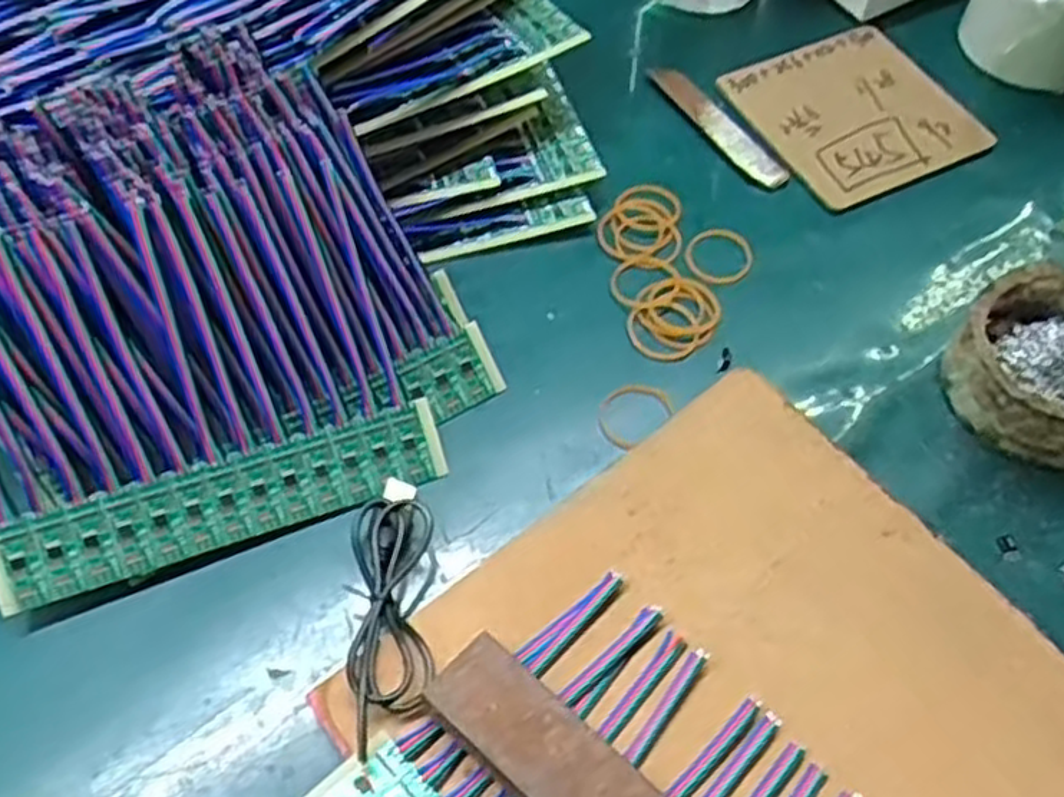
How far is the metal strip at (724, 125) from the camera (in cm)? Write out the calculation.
Endpoints: (654, 68), (782, 186)
Physical size ≈ 9.4 cm
Size in pixels = √((782 − 654)² + (186 − 68)²) = 174 px
Focal length ≈ 940 px
Distance from the camera = focal length × physical size ÷ size in pixels = 940 × 9.4 ÷ 174 = 50.8 cm
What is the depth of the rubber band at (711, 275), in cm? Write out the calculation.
Endpoints: (683, 257), (754, 257)
Physical size ≈ 3.4 cm
Size in pixels = 754 − 683 = 71 px
Distance from the camera = focal length × physical size ÷ size in pixels = 940 × 3.4 ÷ 71 = 45.0 cm
